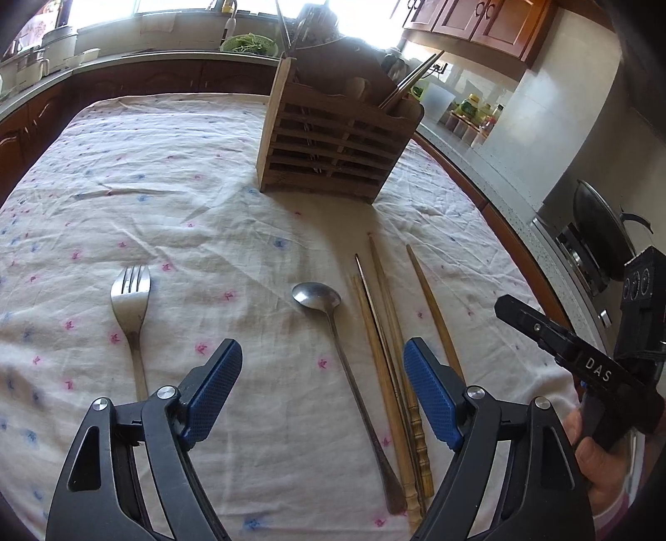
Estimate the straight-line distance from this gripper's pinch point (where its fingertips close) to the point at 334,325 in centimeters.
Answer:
3.9

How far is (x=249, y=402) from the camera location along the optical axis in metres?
0.127

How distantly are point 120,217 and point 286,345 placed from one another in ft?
0.579

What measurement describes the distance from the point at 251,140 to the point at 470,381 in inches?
14.97

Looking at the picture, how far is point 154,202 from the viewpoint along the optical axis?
190 millimetres

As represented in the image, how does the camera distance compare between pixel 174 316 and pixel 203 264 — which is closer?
pixel 174 316

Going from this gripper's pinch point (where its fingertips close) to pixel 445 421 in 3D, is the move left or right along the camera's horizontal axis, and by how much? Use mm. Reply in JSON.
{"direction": "right", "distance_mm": 42}

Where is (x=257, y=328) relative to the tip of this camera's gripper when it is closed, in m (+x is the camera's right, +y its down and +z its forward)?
(-0.040, 0.000, 0.027)

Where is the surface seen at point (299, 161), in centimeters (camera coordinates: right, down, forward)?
(-2.0, -10.9, 23.4)

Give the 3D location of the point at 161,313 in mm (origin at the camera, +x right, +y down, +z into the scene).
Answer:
(-100, 26, 138)

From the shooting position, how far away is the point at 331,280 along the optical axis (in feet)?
0.667

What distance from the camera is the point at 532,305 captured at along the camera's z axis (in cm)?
30.1

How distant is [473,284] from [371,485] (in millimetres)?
250

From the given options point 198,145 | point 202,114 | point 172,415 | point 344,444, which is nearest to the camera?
point 172,415

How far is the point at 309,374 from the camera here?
0.490 feet

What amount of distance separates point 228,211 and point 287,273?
8.1 cm

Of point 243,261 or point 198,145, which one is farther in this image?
point 198,145

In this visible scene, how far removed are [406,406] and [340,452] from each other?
0.057 metres

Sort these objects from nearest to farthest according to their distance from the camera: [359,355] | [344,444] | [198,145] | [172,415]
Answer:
1. [172,415]
2. [344,444]
3. [359,355]
4. [198,145]

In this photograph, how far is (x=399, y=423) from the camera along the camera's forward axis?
142 mm

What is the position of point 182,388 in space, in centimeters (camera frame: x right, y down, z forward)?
(-4.8, 4.0, 7.4)

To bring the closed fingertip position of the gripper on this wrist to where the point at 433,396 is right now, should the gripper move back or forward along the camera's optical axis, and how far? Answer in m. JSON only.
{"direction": "back", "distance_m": 0.051}

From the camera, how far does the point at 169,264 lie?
0.529 ft

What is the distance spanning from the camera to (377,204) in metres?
0.307

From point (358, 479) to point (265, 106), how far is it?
1.722 feet

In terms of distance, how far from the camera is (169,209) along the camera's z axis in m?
0.192
